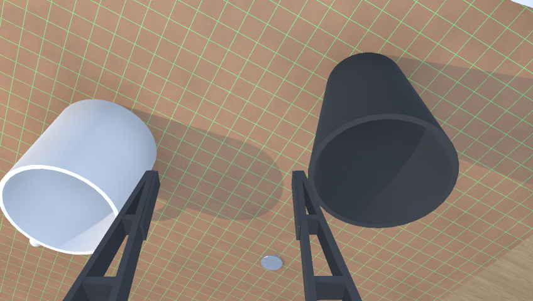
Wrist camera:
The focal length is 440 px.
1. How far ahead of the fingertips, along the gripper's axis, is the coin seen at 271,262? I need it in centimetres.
Approximately 16.0 cm
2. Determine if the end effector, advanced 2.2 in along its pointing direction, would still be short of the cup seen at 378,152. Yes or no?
Yes
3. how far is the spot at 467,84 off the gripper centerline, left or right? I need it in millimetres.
Right 151 mm
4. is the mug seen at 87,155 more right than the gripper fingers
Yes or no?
No
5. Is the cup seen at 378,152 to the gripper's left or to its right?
Right
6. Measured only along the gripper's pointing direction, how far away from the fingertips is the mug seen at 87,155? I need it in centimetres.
Approximately 11.7 cm
